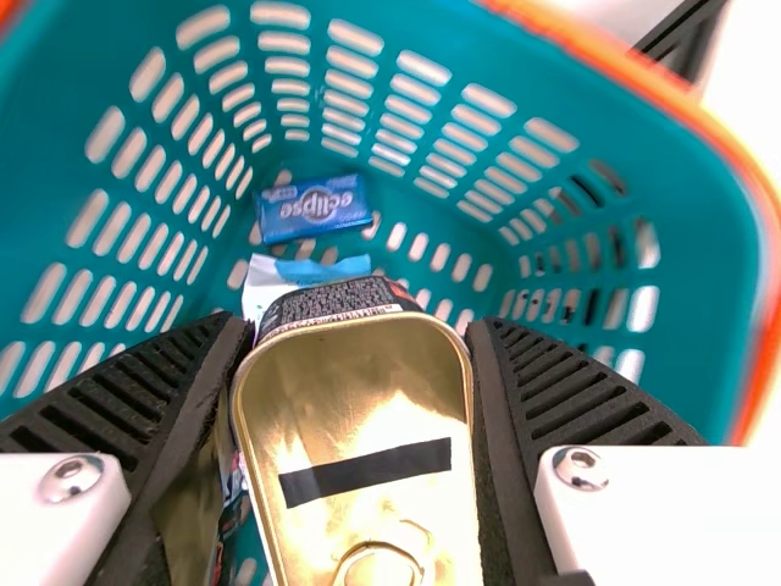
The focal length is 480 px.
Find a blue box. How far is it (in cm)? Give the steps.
Pixel: (319, 206)
Edges: (260, 218), (364, 198)
Apparent span = sqrt((364 - 260)**2 + (218 - 198)**2) = 106 px
Physical span ~ 7.1 cm
Depth = focal length * physical span / apparent span = 480 * 7.1 / 106 = 32.2 cm
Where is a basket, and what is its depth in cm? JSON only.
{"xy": [552, 188], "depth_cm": 26.0}
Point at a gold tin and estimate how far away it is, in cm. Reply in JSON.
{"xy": [305, 418], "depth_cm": 10.6}
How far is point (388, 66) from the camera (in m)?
0.23
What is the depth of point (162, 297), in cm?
27.6
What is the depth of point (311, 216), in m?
0.32
